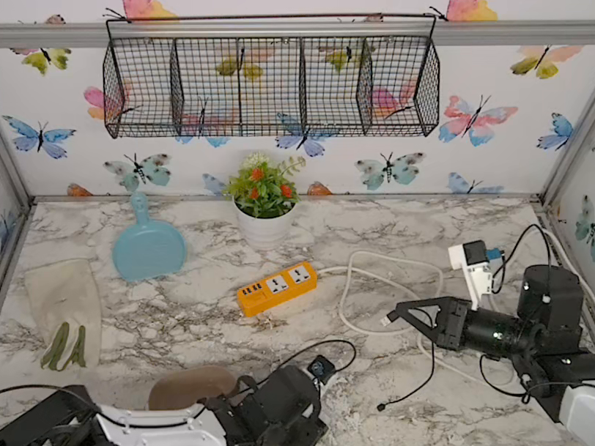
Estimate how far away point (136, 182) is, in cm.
124.4
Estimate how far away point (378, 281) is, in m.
1.088
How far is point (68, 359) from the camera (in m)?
0.963
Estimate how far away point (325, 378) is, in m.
0.786
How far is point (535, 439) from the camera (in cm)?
89.2
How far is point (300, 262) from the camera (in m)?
1.113
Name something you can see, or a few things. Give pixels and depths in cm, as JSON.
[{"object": "beige cloth glove", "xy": [61, 292], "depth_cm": 106.4}, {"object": "blue plastic dustpan", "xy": [145, 250], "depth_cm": 113.1}, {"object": "potted plant white pot", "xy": [262, 233], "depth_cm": 110.3}]
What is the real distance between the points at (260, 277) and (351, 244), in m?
0.212
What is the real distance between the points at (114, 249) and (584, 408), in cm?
85.7
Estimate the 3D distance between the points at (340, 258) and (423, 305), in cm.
38.1
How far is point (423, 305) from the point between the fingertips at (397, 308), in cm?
4.0
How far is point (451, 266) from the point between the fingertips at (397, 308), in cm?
9.6
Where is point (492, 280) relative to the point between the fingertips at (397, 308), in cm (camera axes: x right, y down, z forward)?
11.1, -4.2, -5.4
